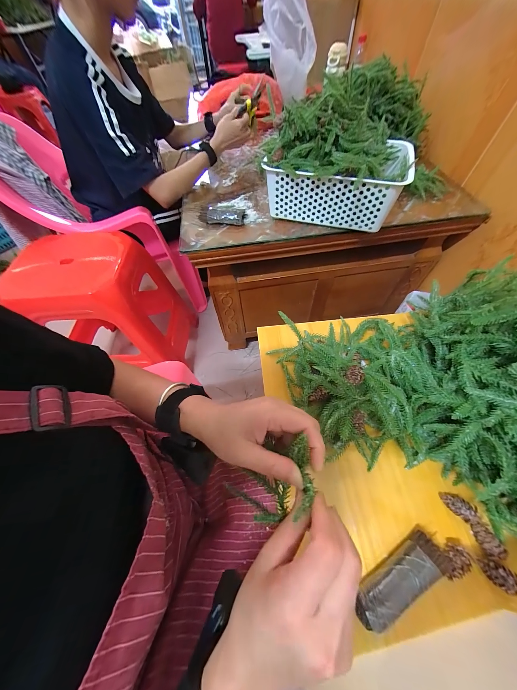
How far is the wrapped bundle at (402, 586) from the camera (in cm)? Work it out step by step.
Opposite edges: (358, 619), (438, 545)
Real size ≈ 12.2 cm
Size in pixels = √((438 - 358)² + (619 - 545)²) = 109 px
Focal length ≈ 220 px
Depth = focal length × real size / size in pixels = 220 × 12.2 / 109 = 24.6 cm
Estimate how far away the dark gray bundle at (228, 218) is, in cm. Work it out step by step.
Opposite edges: (206, 216), (245, 217)
Real size ≈ 9.9 cm
Size in pixels = √((245 - 206)² + (217 - 216)²) = 39 px
Depth = focal length × real size / size in pixels = 220 × 9.9 / 39 = 55.8 cm
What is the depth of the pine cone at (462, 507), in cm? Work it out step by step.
Opposite edges: (440, 492), (476, 518)
Real size ≈ 5.6 cm
Size in pixels = √((476 - 440)² + (518 - 492)²) = 44 px
Depth = focal length × real size / size in pixels = 220 × 5.6 / 44 = 28.0 cm
